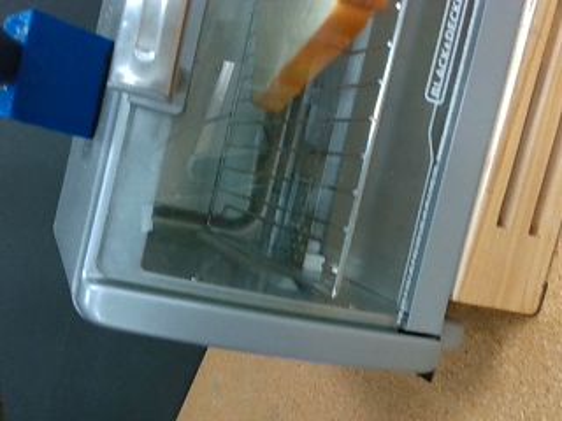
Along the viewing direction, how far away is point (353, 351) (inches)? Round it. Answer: It's roughly 10 inches from the lens.
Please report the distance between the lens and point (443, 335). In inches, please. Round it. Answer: The depth is 12 inches.
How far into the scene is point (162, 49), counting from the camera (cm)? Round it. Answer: 19 centimetres.
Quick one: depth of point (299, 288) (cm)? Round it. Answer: The camera is 28 centimetres from point (299, 288).
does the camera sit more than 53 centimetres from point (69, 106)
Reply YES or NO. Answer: NO
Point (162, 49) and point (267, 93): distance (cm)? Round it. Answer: I get 15 centimetres.
